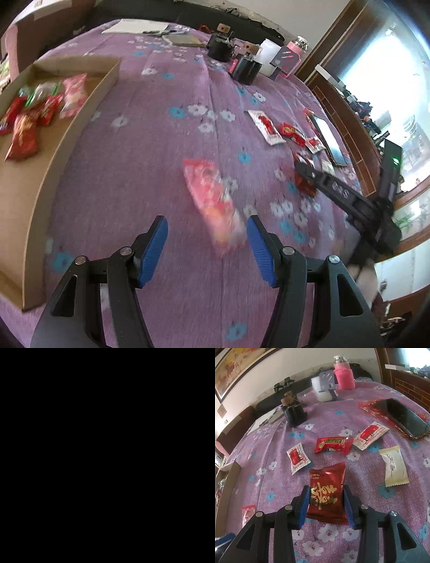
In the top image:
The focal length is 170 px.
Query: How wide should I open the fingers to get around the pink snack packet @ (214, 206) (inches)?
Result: 1.2 inches
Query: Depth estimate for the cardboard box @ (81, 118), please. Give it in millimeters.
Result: 118 millimeters
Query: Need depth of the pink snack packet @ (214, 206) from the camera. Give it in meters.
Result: 0.143 meters
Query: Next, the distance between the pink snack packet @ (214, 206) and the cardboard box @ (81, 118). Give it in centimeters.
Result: 15.3 centimeters
